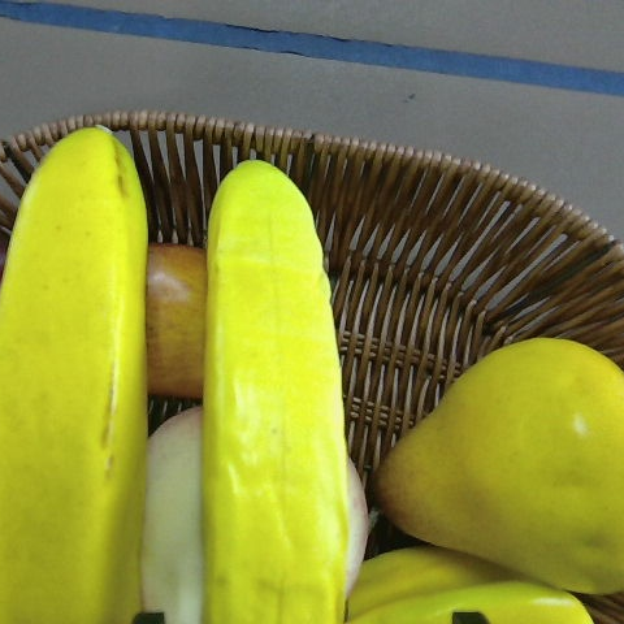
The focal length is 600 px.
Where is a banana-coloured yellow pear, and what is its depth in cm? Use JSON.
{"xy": [533, 471], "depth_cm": 16.7}
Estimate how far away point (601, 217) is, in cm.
24.4
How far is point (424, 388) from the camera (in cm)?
23.6
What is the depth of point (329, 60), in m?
0.254
